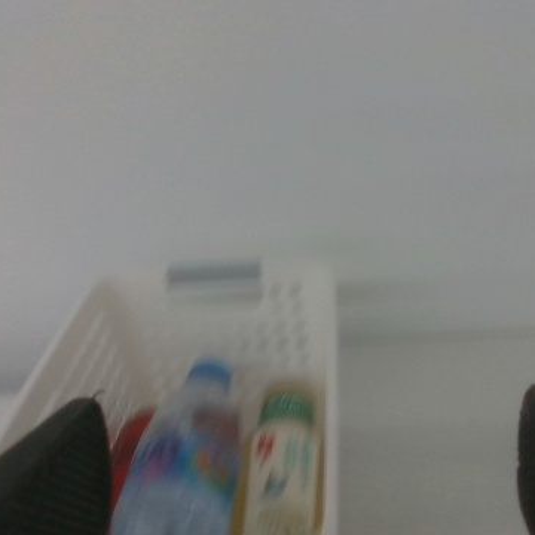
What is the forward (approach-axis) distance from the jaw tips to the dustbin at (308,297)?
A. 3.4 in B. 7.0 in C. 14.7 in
C
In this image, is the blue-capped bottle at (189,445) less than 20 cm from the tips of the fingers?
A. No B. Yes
A
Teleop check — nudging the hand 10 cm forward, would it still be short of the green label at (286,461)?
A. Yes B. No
A
